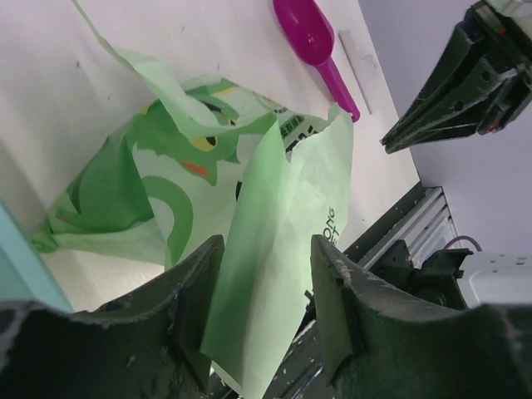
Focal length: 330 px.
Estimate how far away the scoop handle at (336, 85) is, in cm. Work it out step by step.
Physical size ≈ 10.5 cm
Endpoints: (323, 62), (356, 120)
Size in pixels = √((356 − 323)² + (120 − 62)²) = 67 px
Depth = focal length × physical size ÷ size in pixels = 330 × 10.5 ÷ 67 = 51.7 cm
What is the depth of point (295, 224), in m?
0.16
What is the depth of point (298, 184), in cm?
17.0
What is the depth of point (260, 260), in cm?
13.9
